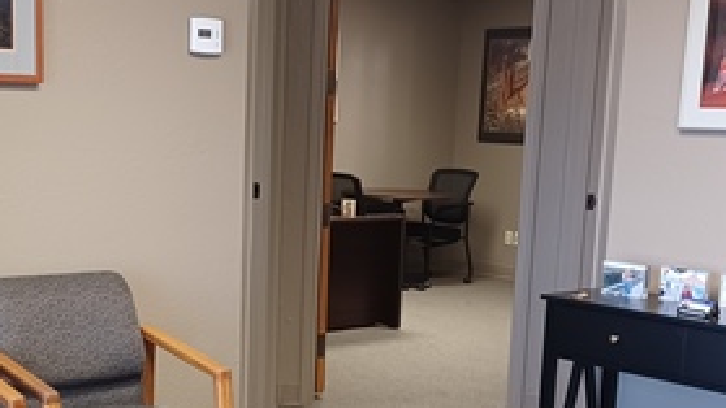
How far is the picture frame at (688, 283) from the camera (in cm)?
359.8
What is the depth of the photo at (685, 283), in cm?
359.8
